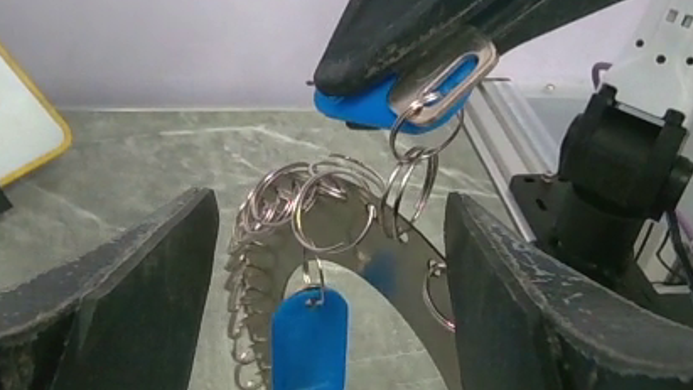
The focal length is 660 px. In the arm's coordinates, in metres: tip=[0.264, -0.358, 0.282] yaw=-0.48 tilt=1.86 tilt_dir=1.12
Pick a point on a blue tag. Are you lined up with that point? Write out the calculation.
Blue tag: pixel (309, 330)
Where the gripper would land, going straight down: (348, 305)
Error right in the image ~ -0.009 m
Error up in the image ~ -0.007 m
Image right, in the arm's axes = (cos(yaw), sin(yaw)) = (cos(-0.48), sin(-0.48)) = (0.887, -0.462)
Image up, in the arm's axes = (-sin(yaw), cos(yaw)) = (0.462, 0.887)
Move = error right * image right + error up * image up = -0.009 * (0.887, -0.462) + (-0.007) * (0.462, 0.887) = (-0.011, -0.002) m
Goal = tip + move = (0.264, -0.358) + (-0.011, -0.002) = (0.253, -0.360) m
Length of the move = sqrt((-0.011)**2 + (-0.002)**2) = 0.011 m
Lined up (within 0.02 m)? 0.011 < 0.02, so yes
